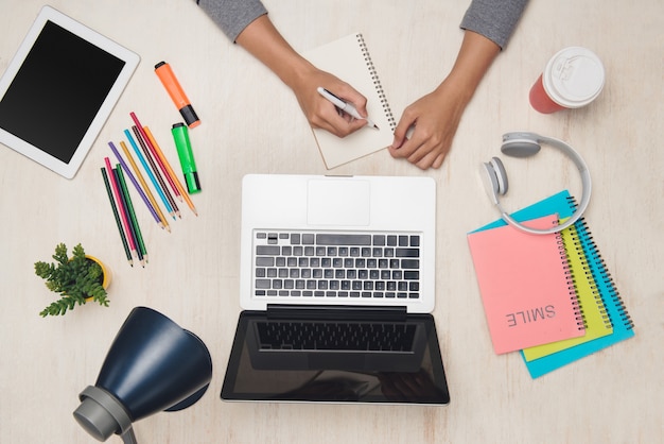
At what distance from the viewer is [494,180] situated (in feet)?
2.66

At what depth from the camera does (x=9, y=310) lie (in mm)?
837

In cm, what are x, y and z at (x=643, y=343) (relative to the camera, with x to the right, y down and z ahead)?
(52, 20, 82)

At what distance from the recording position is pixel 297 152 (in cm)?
86

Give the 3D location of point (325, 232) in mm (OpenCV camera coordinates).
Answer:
(-11, 17, 817)

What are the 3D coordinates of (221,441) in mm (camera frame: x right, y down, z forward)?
(-181, 358, 808)

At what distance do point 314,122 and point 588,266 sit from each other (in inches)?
20.3

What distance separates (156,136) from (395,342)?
0.54m

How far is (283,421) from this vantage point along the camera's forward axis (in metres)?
0.81

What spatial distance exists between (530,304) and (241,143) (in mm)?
561

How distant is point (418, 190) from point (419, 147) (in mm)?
74

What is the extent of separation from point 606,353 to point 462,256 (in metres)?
0.28

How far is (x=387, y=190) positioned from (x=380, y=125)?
119 millimetres

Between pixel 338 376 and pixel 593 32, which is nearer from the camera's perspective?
pixel 338 376

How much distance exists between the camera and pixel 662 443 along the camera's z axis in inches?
31.5

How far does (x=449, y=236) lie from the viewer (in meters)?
0.84

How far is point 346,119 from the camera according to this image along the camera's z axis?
0.84m

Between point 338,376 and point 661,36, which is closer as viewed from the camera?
point 338,376

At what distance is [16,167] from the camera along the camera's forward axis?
860mm

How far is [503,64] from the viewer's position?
0.87m

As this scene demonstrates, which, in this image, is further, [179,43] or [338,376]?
[179,43]
